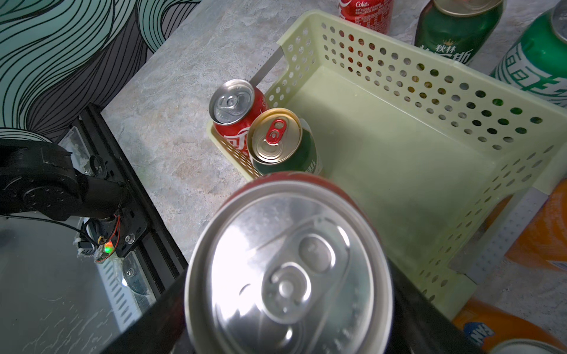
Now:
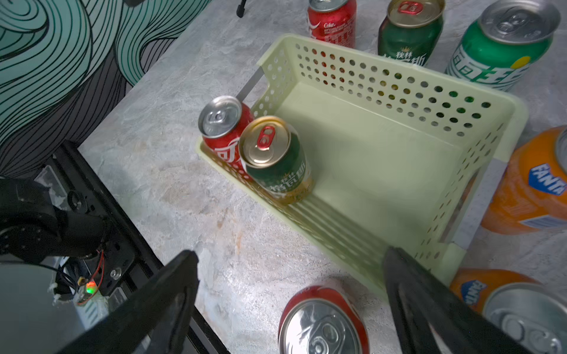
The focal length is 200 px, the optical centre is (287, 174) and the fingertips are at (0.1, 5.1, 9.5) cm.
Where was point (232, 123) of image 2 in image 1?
[244, 110]
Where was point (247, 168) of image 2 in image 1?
[253, 162]
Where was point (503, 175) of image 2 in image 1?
[541, 209]
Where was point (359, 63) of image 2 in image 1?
[391, 53]
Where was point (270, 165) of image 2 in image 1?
[278, 162]
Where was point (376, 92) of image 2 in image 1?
[406, 88]
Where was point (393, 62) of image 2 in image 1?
[430, 56]
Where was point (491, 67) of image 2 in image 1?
[553, 75]
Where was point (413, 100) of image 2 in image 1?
[447, 102]
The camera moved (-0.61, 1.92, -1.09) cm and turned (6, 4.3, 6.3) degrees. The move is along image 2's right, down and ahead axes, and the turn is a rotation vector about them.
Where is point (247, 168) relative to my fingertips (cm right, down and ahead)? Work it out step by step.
Same point in image 1: (253, 162)
Lens distortion: small
With the camera's turn undone = (253, 162) rotated by (-6, -4.3, -6.3) degrees = (237, 188)
Parallax in y = 188 - 168 = 20 px
Pixels from centre = 188 - 174 = 14 px
Depth = (focal length × move down - pixels from centre × move ahead) / parallax = (200 × 1.92 - 14 × (-1.09)) / 20 = (384 - (-15.26)) / 20 = 399.26 / 20 = 20.0 cm
Right of the camera = (x - centre x) × depth / focal length = (247 - 287) × 20.0 / 200 = -4.0 cm
Down from the camera = (y - centre y) × depth / focal length = (168 - 174) × 20.0 / 200 = -0.6 cm
Offset = (right, down, depth) - fingertips = (-4.0, -0.6, 20.0) - (0.1, 5.1, 9.5) = (-4.1, -5.7, 10.5) cm
Would the fingertips close on that exact spot? no
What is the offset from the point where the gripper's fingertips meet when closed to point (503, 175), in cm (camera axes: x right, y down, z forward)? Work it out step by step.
Same point in image 1: (541, 209)
Lens distortion: small, but non-square pixels can throw off triangulation
Estimated depth ≈ 17.5 cm
Right of the camera = (x - centre x) × depth / focal length = (503 - 287) × 17.5 / 200 = 18.9 cm
Down from the camera = (y - centre y) × depth / focal length = (175 - 174) × 17.5 / 200 = 0.1 cm
Offset = (right, down, depth) - fingertips = (18.9, 0.1, 17.5) - (0.1, 5.1, 9.5) = (18.8, -5.0, 8.0) cm
Would the fingertips close on that exact spot? no
